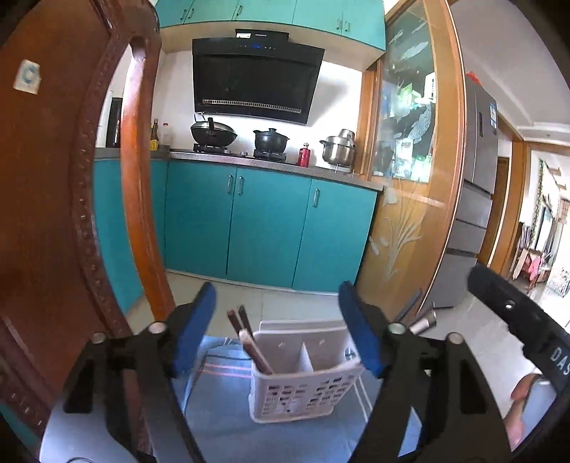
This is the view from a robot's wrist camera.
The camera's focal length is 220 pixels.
Depth to the spot at 205,148, please. No need to be exact. -> 1.3 m
In this photo, does the white perforated plastic utensil holder at 303,388 lie less than 0.4 m from the point the shot was taken from? -> Yes
Where along the depth axis is the spot at 312,199, counting from the camera? No need to be exact. -> 1.2 m
how far away is the spot at 310,288 from the camera in this shot
No need to be exact. -> 1.4 m
